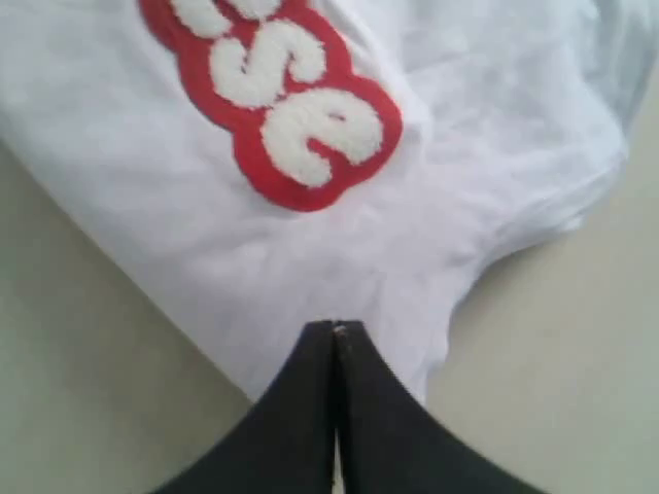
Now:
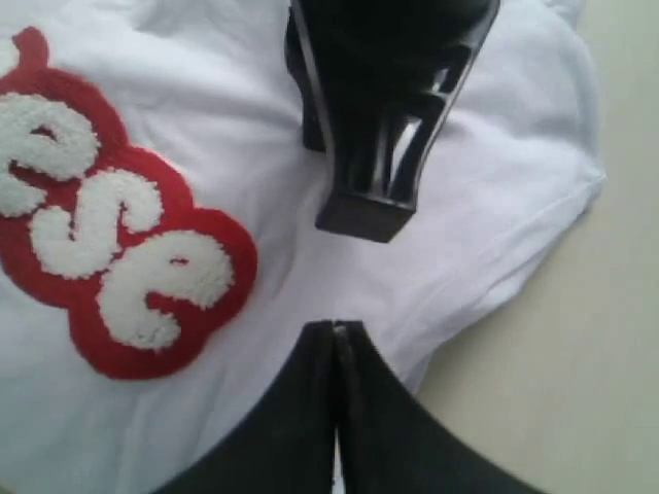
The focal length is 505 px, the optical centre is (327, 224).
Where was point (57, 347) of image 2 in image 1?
[223, 160]
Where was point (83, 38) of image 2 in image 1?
out of view
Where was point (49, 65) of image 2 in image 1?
out of view
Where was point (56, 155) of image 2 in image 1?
out of view
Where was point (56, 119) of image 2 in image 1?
out of view
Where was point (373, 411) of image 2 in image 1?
on the gripper
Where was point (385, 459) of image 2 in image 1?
on the gripper
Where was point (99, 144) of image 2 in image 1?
out of view
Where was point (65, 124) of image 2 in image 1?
out of view
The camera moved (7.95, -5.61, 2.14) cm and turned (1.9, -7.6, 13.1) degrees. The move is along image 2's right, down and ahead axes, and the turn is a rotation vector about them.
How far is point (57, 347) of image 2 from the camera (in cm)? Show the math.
Match in image 1: (223, 160)
Lens distortion: small
Corrected for the turn = (223, 160) rotated by (-1.9, 7.6, -13.1) degrees = (281, 195)
Parallax in x = 281 − 57 = 224 px
Pixels from centre = 281 − 327 = -46 px
Depth = (focal length × move right − pixels from centre × move ahead) / parallax = (505 × 7.95 − (-46) × 2.14) / 224 = (4014.75 − (-98.44)) / 224 = 4113.19 / 224 = 18.4 cm
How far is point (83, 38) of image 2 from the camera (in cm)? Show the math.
Match in image 1: out of view, so can't triangulate
Estimated depth ≈ 21.7 cm
